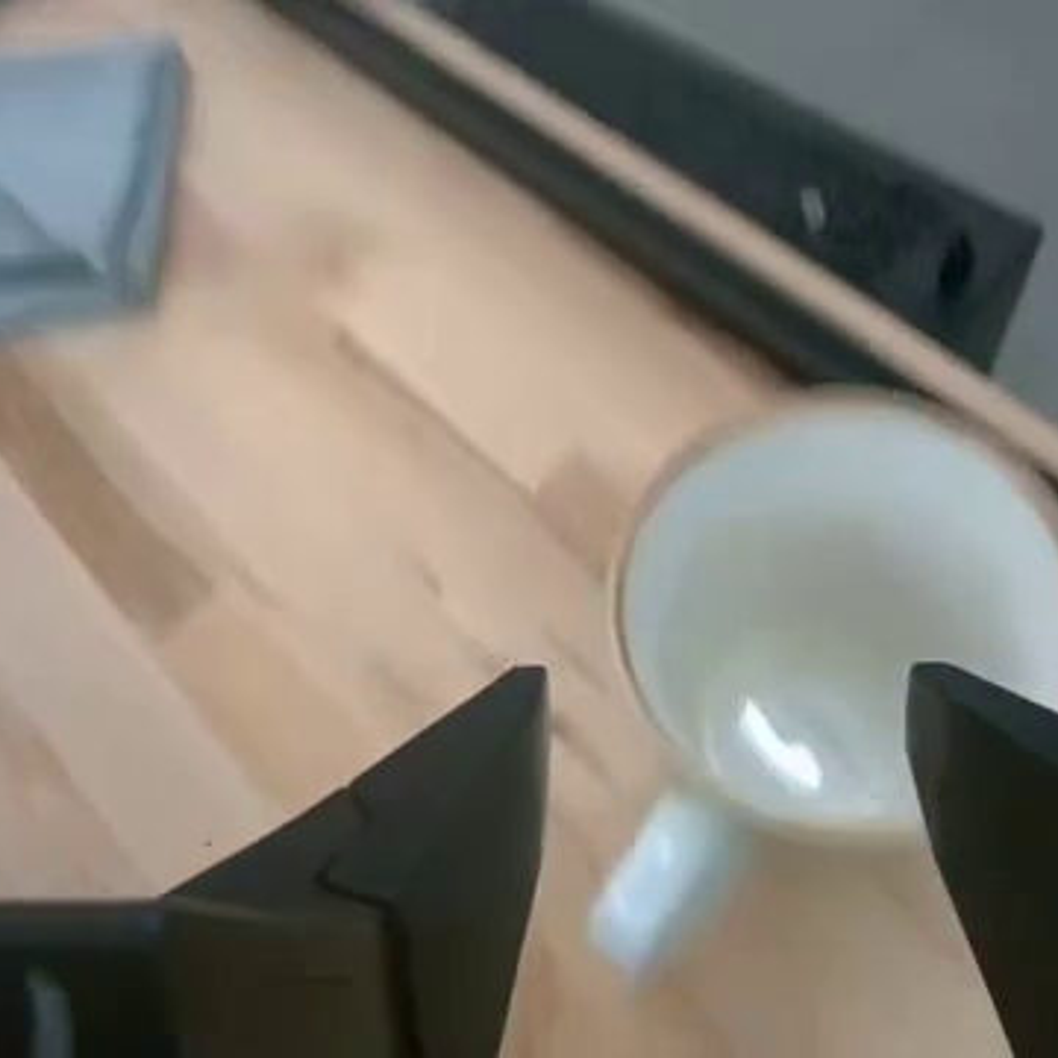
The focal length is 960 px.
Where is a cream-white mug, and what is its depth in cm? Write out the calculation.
Location: (847, 624)
Opposite edges: (699, 442), (886, 848)
Size in pixels = sqrt((886 - 699)**2 + (848 - 442)**2) = 447 px
True size ~ 9.0 cm
Depth = focal length * true size / size in pixels = 960 * 9.0 / 447 = 19.3 cm
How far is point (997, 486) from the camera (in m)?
0.196
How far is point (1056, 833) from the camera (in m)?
0.075
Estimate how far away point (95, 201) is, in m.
0.395
